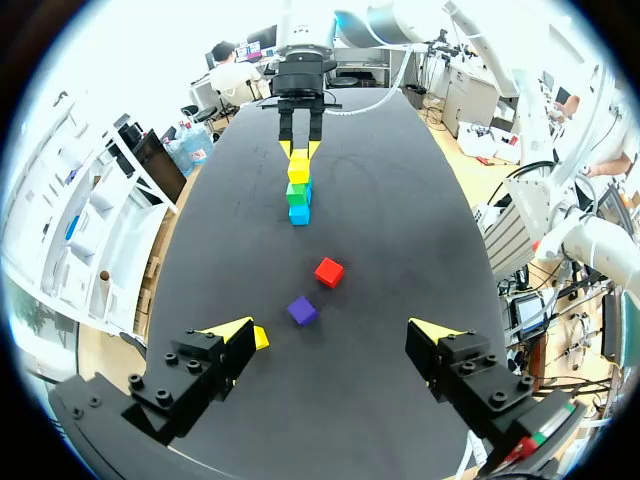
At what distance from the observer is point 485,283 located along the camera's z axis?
293 millimetres

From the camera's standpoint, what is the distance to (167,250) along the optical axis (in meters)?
0.39

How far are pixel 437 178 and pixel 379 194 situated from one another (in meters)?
0.15

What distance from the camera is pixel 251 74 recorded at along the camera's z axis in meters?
1.46

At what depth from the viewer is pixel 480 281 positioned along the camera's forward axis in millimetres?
296

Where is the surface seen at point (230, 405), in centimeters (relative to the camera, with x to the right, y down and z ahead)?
(-15.7, 25.5, 23.3)

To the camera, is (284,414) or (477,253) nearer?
(284,414)

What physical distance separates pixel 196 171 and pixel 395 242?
219.5cm

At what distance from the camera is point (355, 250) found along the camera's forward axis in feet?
1.14

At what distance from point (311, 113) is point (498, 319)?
0.47m

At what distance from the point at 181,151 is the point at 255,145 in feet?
5.71

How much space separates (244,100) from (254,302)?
2212mm

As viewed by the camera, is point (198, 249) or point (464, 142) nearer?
point (198, 249)

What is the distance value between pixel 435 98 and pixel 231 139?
114.50 inches

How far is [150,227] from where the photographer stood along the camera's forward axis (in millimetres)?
1247

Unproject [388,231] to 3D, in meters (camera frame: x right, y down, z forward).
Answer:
(0.103, -0.024, 0.361)

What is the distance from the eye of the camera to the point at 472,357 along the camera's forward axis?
2.38 inches

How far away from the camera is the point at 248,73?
4.679 ft

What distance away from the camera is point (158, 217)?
1295 millimetres

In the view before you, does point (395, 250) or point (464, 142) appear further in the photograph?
point (464, 142)

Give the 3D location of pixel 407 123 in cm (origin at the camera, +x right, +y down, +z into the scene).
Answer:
(23.6, -37.0, 53.4)

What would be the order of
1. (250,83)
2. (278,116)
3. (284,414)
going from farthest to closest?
(250,83) → (278,116) → (284,414)

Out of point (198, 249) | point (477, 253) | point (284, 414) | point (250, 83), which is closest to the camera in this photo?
point (284, 414)
